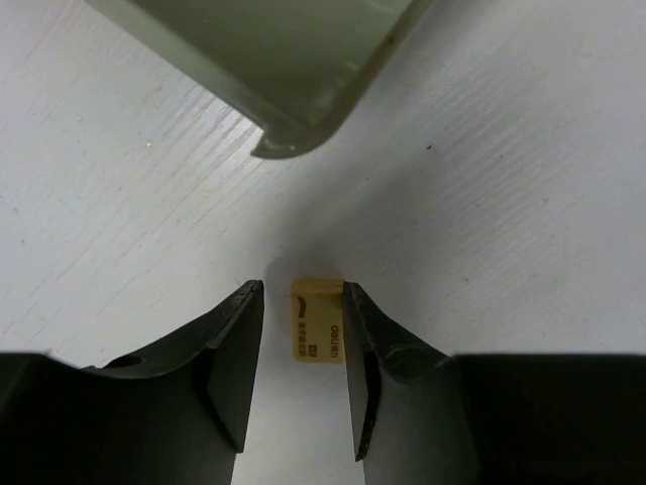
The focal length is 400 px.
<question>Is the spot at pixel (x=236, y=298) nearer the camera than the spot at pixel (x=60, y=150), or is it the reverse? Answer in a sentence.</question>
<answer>For the spot at pixel (x=236, y=298) versus the spot at pixel (x=60, y=150), closer to the camera is the spot at pixel (x=236, y=298).</answer>
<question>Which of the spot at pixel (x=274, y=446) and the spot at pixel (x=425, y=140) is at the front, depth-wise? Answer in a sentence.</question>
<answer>Weighing the spot at pixel (x=274, y=446) against the spot at pixel (x=425, y=140) for camera distance, the nearer is the spot at pixel (x=425, y=140).</answer>
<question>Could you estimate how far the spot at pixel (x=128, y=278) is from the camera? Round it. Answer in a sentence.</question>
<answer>From the viewpoint of this photo, the spot at pixel (x=128, y=278) is 7 inches away.</answer>
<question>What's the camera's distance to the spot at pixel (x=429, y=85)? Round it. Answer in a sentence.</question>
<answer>The distance from the camera to the spot at pixel (x=429, y=85) is 5 inches.</answer>
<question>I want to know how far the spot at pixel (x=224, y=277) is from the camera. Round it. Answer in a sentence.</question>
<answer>Seen from the camera, the spot at pixel (x=224, y=277) lies at a depth of 7 inches.</answer>
